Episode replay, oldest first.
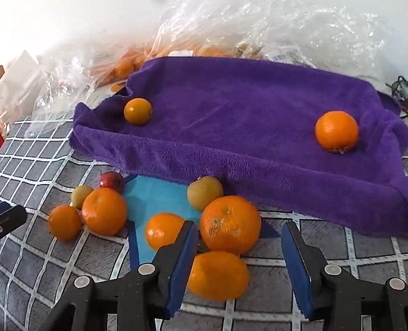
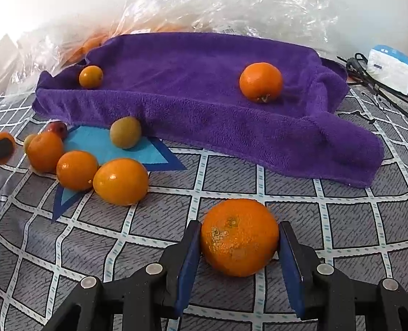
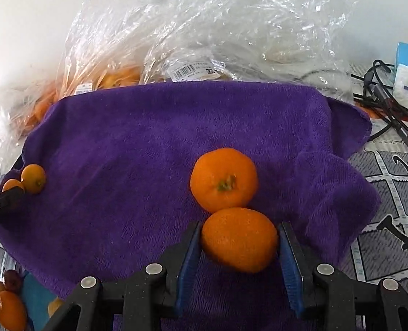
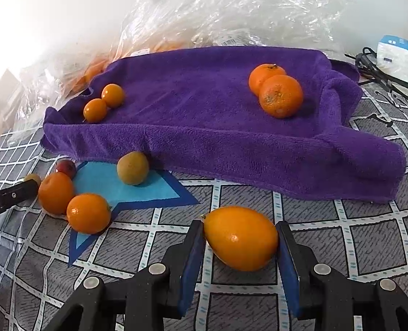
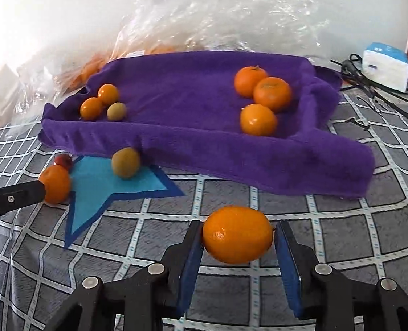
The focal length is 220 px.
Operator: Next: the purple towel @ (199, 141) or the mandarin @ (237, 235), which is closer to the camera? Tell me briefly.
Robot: Going with the mandarin.
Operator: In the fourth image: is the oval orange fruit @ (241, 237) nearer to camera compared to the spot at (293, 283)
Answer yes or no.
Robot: No
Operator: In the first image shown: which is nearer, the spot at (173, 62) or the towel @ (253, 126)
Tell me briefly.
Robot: That's the towel @ (253, 126).
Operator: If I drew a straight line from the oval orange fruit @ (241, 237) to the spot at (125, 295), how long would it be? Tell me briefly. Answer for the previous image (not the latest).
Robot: Approximately 5.7 centimetres.
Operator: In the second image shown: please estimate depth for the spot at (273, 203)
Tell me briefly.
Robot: About 13.9 centimetres from the camera.
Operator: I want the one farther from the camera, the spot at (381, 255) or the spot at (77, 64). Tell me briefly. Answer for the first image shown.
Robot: the spot at (77, 64)
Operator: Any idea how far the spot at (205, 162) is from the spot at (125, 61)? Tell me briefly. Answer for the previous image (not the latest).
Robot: Close to 30.1 centimetres.
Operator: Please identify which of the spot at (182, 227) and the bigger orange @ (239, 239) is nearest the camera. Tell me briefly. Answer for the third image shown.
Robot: The closer one is the bigger orange @ (239, 239).
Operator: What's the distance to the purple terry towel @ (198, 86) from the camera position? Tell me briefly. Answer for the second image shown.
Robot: About 24.5 centimetres.
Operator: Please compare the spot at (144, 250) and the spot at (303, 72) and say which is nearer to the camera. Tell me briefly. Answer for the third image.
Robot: The spot at (144, 250), by the look of it.
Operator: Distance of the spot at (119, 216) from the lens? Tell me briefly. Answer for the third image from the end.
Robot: I'd say 16.5 centimetres.
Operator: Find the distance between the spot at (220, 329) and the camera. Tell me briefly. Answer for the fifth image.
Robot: It's roughly 10.0 centimetres from the lens.
